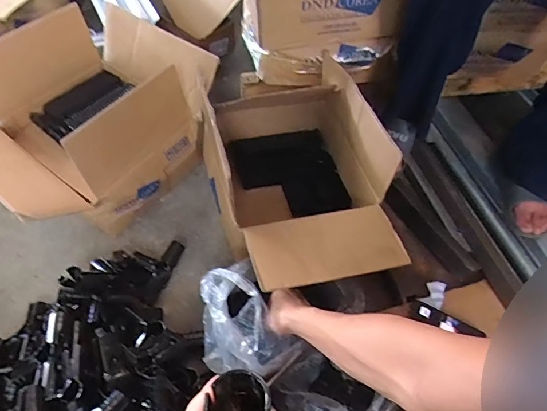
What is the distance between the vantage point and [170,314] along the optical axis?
77.1 centimetres

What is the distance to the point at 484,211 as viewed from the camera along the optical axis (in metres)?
0.922

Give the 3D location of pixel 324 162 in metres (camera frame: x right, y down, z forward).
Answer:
(0.118, -0.100, 0.962)

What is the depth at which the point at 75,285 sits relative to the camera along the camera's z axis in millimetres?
714

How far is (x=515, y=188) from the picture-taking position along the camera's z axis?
2.818 feet

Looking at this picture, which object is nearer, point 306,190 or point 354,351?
point 354,351

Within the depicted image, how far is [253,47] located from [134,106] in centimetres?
31.8

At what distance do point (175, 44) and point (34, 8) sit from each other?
2.025 ft

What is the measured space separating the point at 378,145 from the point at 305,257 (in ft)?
0.795

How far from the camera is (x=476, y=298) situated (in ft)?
2.670

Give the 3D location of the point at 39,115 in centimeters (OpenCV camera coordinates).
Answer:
(-52.0, -20.0, 91.1)

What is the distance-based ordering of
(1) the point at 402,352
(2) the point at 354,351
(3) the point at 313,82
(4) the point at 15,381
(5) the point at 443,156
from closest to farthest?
(1) the point at 402,352
(2) the point at 354,351
(4) the point at 15,381
(3) the point at 313,82
(5) the point at 443,156

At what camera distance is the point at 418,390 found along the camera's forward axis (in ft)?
1.344

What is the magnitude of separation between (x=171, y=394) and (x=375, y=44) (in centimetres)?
74.1

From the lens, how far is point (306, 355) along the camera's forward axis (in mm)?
660

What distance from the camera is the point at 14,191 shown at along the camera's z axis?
66.1cm

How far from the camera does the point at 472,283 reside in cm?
83.9

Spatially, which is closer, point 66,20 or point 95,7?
point 66,20

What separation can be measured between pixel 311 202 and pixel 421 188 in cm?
25.9

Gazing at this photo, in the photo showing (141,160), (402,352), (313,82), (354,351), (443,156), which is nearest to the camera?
(402,352)

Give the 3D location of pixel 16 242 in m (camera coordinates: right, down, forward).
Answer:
(-0.519, 0.074, 0.830)

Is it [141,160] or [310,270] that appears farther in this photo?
[141,160]

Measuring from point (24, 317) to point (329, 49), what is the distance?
0.768 meters
